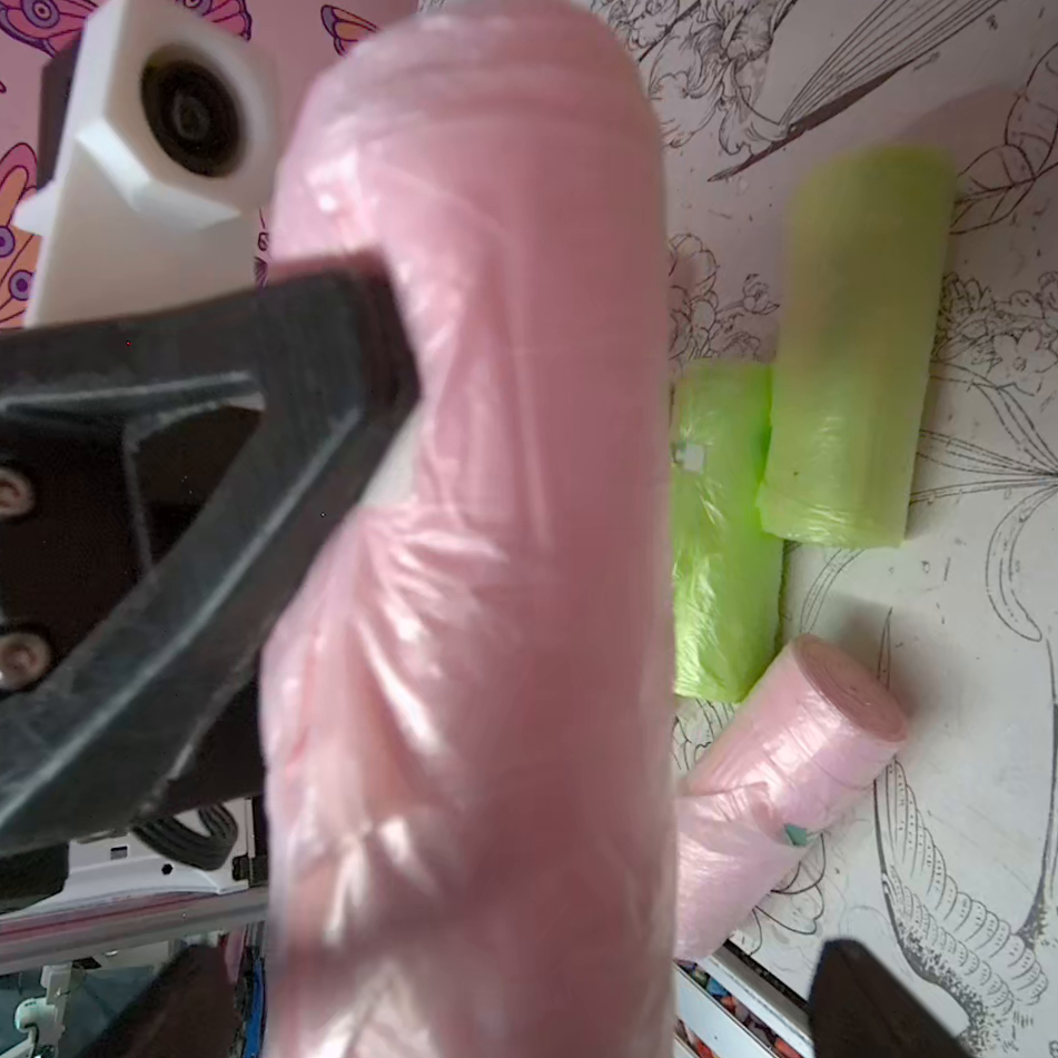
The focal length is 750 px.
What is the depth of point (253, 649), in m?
0.087
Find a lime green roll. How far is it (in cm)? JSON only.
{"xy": [872, 205], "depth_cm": 26.3}
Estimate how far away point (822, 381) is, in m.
0.273
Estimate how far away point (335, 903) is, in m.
0.077
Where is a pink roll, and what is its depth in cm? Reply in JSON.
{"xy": [813, 738], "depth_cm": 26.7}
